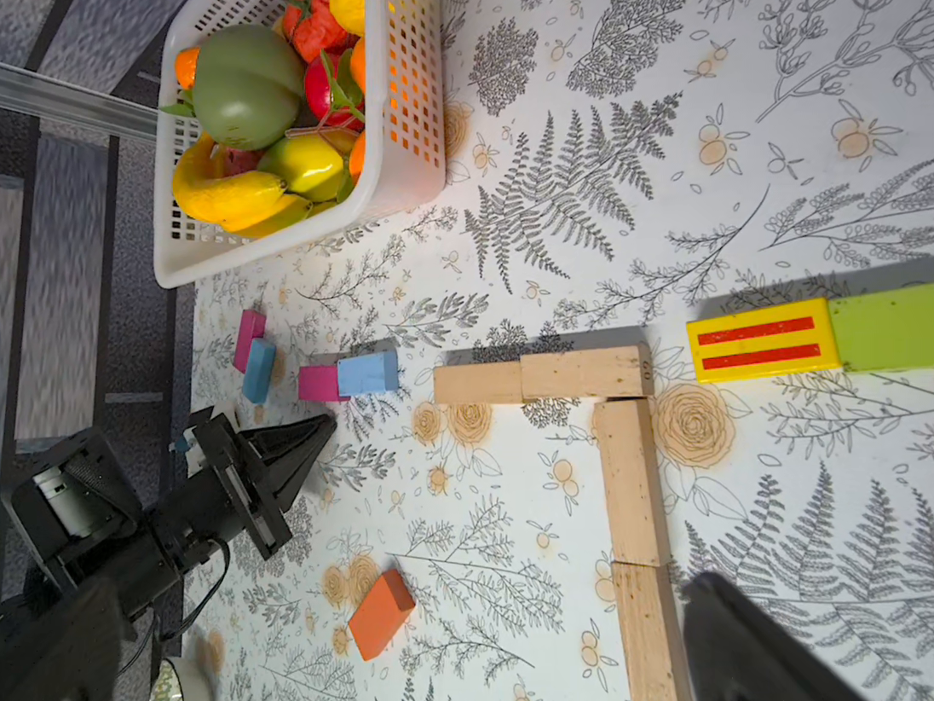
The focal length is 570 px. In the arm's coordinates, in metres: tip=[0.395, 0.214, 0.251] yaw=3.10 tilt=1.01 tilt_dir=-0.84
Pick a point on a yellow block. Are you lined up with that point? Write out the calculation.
Yellow block: pixel (765, 343)
Going straight down, the gripper lands at: (803, 481)
Gap right in the picture: about -0.005 m
Gap up in the picture: about 0.056 m
Picture right, in the arm's axes = (cos(yaw), sin(yaw)) = (cos(3.10), sin(3.10)) = (-0.999, 0.042)
Picture up, in the arm's axes = (-sin(yaw), cos(yaw)) = (-0.042, -0.999)
Move = gap right * picture right + gap up * picture up = -0.005 * (-0.999, 0.042) + 0.056 * (-0.042, -0.999) = (0.003, -0.056) m
New position = tip + move = (0.395, 0.214) + (0.003, -0.056) = (0.398, 0.158) m
Distance to move = sqrt(0.003^2 + (-0.056)^2) = 0.056 m
Lined up (within 0.02 m)? 0.056 >= 0.02, so no
